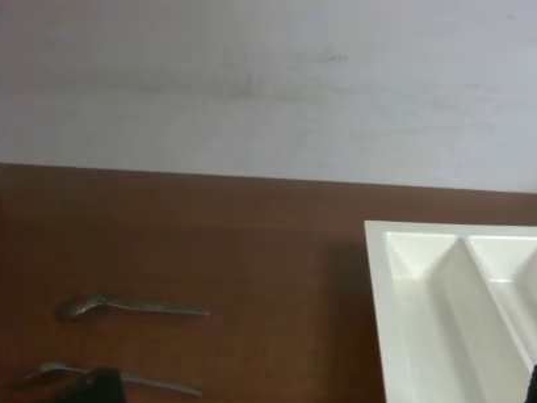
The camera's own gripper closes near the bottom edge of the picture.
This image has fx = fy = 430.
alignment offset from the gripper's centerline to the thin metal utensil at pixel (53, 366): left 0.20 metres / down 0.15 metres
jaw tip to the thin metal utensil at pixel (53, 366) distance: 0.30 metres
